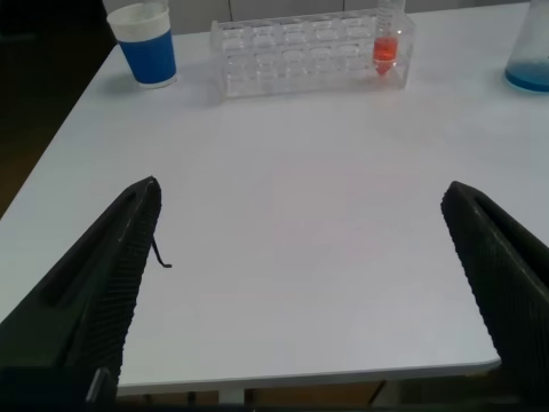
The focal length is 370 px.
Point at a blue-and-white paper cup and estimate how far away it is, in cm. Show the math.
Position in the image: (140, 21)
Edge pixels: (122, 49), (172, 41)
Span in the image = sqrt((172 - 122)**2 + (49 - 41)**2) = 51 px
Actual span ~ 6.4 cm
Distance = focal length * actual span / span in the image = 370 * 6.4 / 51 = 46.4 cm
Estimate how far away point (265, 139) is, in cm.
40.9
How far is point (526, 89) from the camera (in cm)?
43.4
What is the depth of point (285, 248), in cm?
30.5
